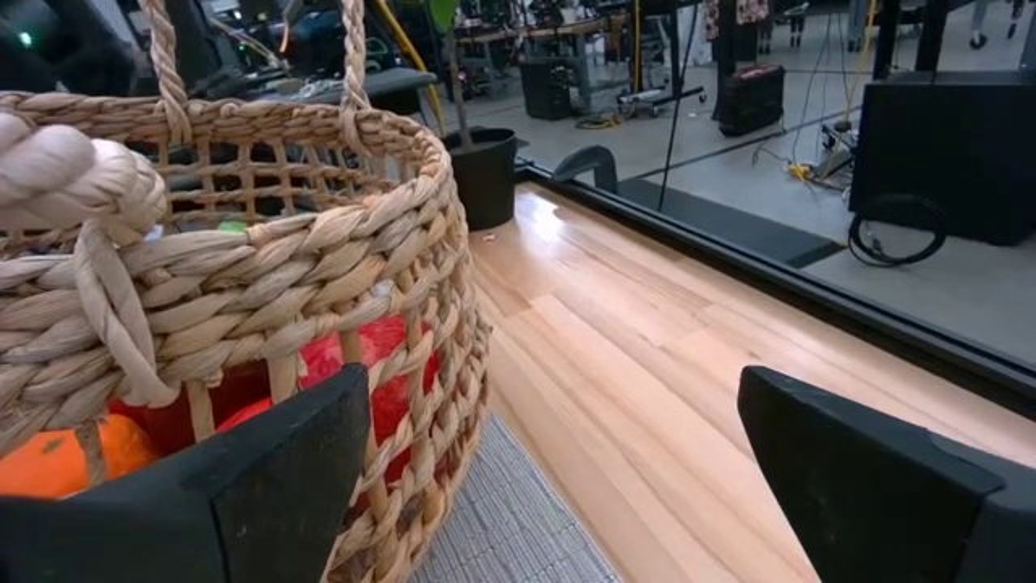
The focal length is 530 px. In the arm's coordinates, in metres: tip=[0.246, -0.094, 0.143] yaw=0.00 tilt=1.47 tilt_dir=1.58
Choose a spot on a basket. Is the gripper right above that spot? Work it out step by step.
Basket: pixel (135, 313)
Spot straight below the gripper: below the image
Offset right in the image: about -0.086 m
Offset up in the image: about 0.006 m
Image right, in the arm's axes = (cos(yaw), sin(yaw)) = (cos(0.00), sin(0.00)) = (1.000, 0.000)
Image up, in the arm's axes = (-sin(yaw), cos(yaw)) = (0.000, 1.000)
Move = offset right * image right + offset up * image up = -0.086 * (1.000, 0.000) + 0.006 * (0.000, 1.000) = (-0.086, 0.006) m
New position = tip + move = (0.246, -0.094) + (-0.086, 0.006) = (0.160, -0.088) m
Distance to move = sqrt((-0.086)^2 + 0.006^2) = 0.086 m
Lined up (within 0.02 m)? 0.086 >= 0.02, so no
